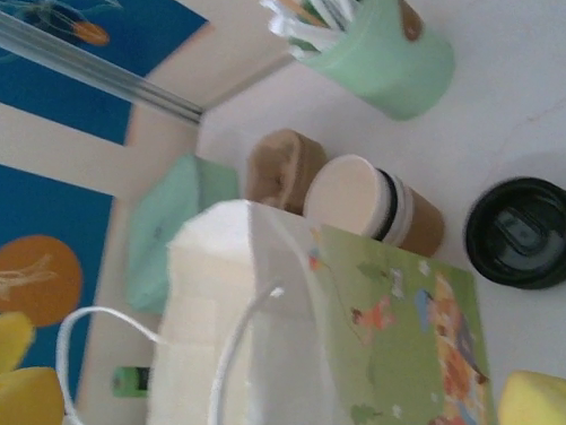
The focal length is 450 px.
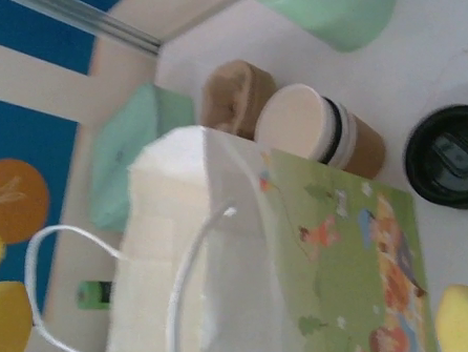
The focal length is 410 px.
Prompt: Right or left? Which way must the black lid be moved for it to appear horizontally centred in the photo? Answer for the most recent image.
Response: Left

